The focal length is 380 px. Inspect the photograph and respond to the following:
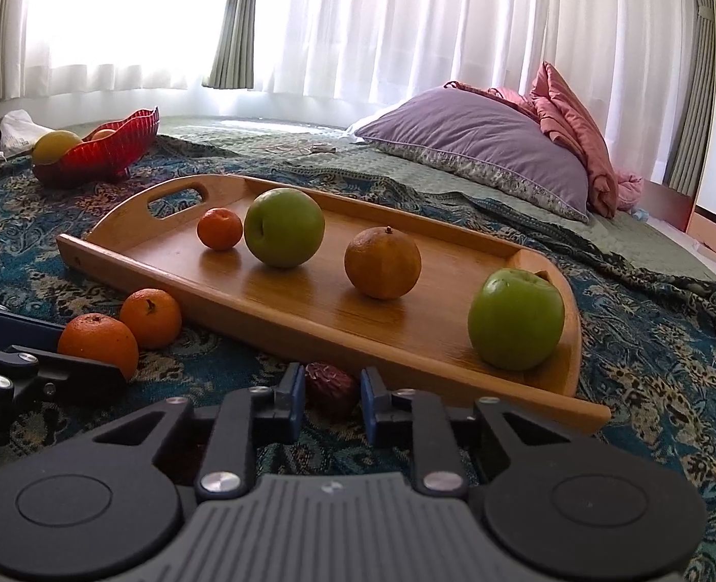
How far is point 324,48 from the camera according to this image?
1.533 meters

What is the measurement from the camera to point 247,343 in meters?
0.200

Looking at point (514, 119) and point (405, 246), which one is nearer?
point (405, 246)

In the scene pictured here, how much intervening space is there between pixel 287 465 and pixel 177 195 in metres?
0.361

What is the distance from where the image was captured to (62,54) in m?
0.802

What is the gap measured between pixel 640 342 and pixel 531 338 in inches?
7.10

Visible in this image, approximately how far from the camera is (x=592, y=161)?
2.778 feet

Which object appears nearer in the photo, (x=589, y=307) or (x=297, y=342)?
(x=297, y=342)

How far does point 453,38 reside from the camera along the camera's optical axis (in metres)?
1.367

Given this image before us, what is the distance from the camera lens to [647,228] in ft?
3.078

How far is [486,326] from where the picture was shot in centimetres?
20.3

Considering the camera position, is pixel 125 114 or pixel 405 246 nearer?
pixel 405 246

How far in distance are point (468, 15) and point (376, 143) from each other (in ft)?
2.968

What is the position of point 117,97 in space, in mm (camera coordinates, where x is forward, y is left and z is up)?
(1138, 935, 762)

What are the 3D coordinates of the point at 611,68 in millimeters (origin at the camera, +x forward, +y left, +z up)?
(1195, -1148, 962)

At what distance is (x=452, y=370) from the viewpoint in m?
0.176

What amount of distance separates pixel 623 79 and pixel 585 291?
154.0 centimetres
